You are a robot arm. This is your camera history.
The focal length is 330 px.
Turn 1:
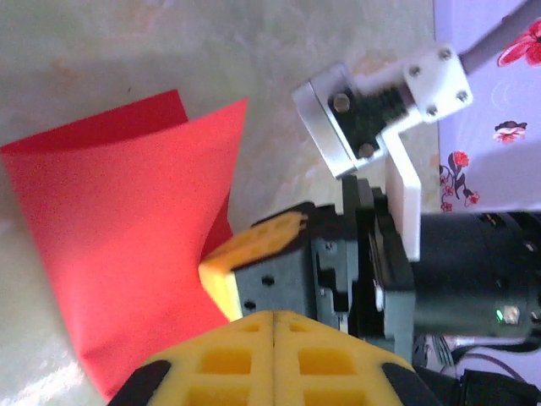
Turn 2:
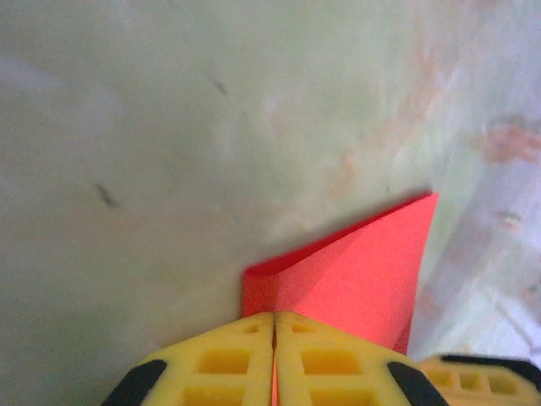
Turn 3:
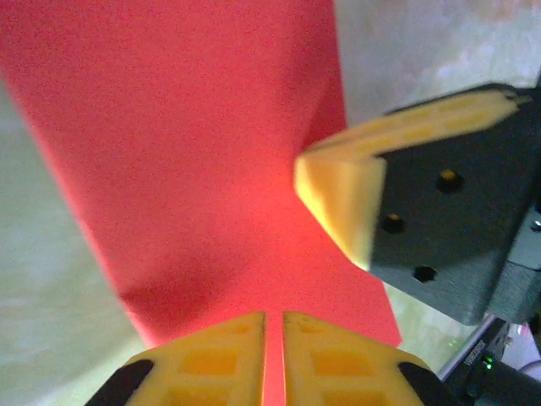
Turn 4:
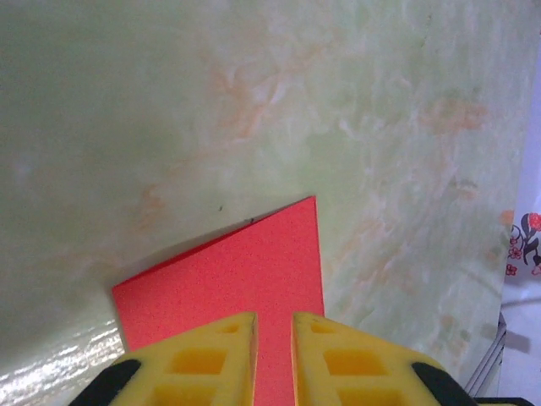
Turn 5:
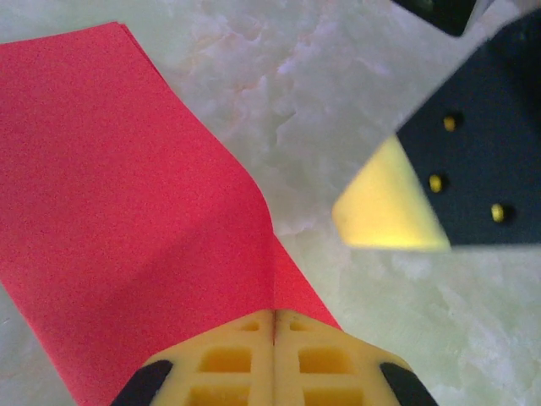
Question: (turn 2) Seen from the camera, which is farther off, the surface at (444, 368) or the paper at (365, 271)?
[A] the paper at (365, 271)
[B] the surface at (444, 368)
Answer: [B] the surface at (444, 368)

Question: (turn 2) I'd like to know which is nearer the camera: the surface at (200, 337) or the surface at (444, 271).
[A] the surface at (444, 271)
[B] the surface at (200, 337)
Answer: [B] the surface at (200, 337)

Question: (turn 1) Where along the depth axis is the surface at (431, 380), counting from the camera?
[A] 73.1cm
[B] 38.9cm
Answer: [B] 38.9cm

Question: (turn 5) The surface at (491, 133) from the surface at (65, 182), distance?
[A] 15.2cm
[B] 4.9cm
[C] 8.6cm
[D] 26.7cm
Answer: [A] 15.2cm

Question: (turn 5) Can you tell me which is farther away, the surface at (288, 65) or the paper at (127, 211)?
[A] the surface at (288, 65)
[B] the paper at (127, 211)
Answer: [A] the surface at (288, 65)

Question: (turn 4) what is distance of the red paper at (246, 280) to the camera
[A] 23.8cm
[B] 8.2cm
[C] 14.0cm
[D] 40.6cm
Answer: [C] 14.0cm

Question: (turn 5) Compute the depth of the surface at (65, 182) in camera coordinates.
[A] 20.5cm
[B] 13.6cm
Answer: [B] 13.6cm

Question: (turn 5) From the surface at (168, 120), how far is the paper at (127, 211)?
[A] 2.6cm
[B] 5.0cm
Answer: [B] 5.0cm

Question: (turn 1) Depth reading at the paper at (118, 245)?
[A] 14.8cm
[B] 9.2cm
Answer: [A] 14.8cm

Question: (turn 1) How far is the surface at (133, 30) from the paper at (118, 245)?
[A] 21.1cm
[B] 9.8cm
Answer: [B] 9.8cm

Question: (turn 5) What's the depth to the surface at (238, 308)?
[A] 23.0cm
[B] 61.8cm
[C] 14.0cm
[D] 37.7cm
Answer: [C] 14.0cm

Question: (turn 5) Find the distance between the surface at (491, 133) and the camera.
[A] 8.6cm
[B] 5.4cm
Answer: [A] 8.6cm

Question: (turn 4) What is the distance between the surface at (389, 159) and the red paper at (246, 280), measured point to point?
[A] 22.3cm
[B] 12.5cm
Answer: [B] 12.5cm

